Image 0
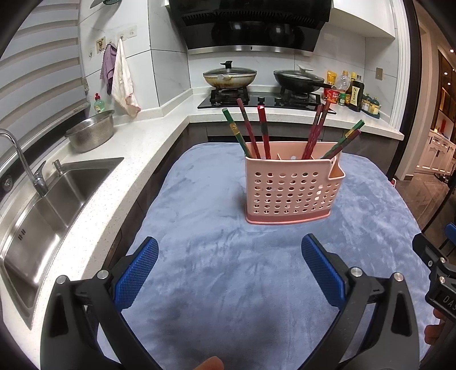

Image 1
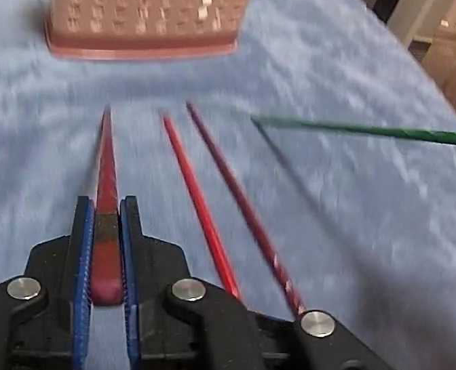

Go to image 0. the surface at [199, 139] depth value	0.854 m.
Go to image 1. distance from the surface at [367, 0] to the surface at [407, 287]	1.158 m.
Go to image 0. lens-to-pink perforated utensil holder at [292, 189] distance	0.279 m.
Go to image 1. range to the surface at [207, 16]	0.351 m.
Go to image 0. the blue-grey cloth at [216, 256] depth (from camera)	0.282 m.
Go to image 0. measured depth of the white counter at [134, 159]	0.470 m.
